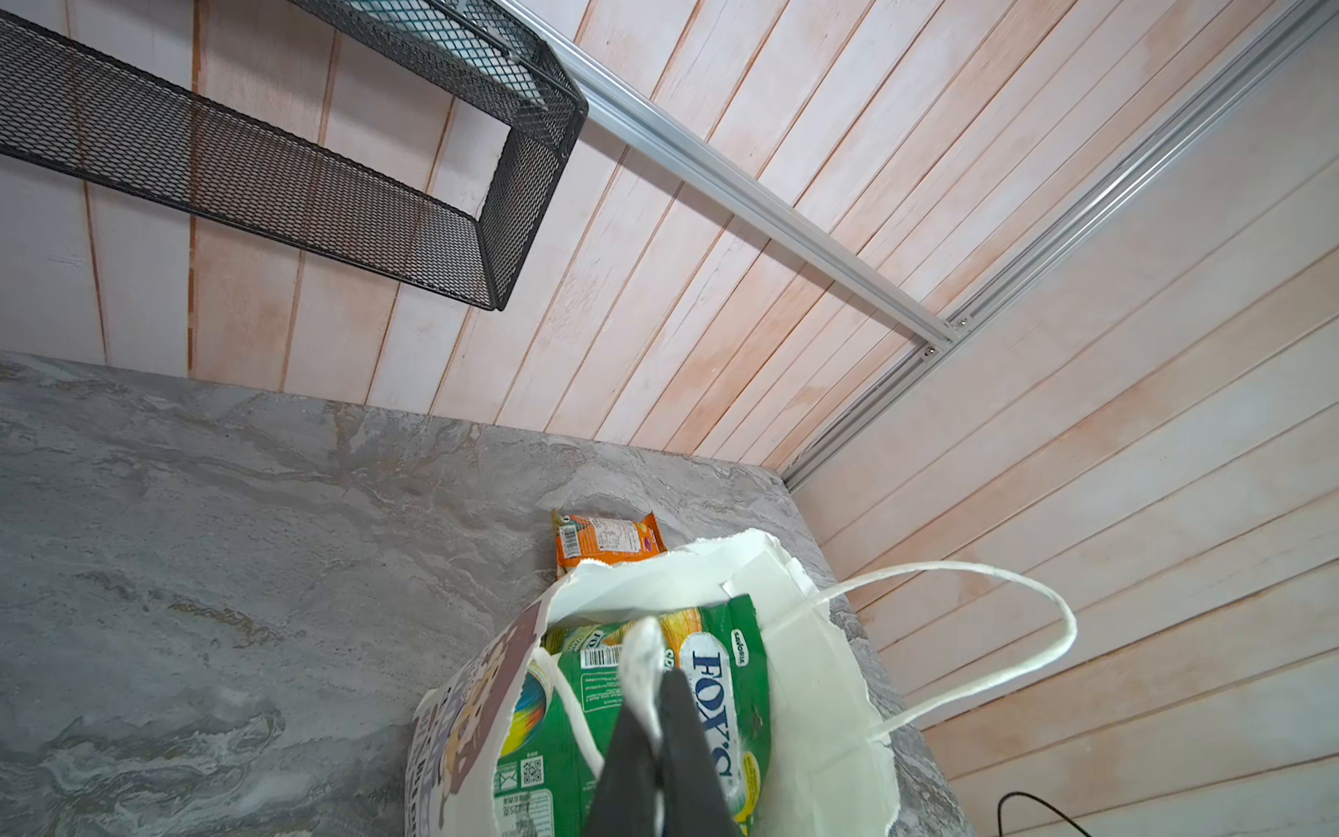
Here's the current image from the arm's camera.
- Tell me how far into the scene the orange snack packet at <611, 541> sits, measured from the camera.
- Along the camera's viewing axis, the orange snack packet at <611, 541> is 52.5 cm out.
